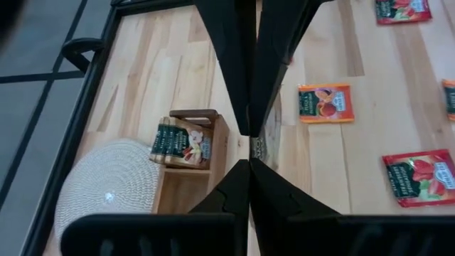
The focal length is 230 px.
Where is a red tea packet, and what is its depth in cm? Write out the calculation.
Pixel: (421, 174)
Edge pixels: (417, 153), (423, 206)
Apparent span = sqrt((423 - 417)^2 + (206 - 153)^2) = 53 px
Actual span ≈ 6.5 cm
Depth = focal length * actual span / apparent span = 230 * 6.5 / 53 = 28.2 cm
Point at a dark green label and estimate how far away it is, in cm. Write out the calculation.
Pixel: (400, 171)
Edge pixels: (398, 163), (409, 197)
Apparent span = sqrt((409 - 398)^2 + (197 - 163)^2) = 36 px
Actual span ≈ 4.1 cm
Depth = focal length * actual span / apparent span = 230 * 4.1 / 36 = 26.2 cm
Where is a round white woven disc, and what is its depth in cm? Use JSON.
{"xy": [109, 185], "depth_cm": 36.8}
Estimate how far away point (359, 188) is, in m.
0.294
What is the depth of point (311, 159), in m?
0.322
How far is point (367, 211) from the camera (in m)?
0.282
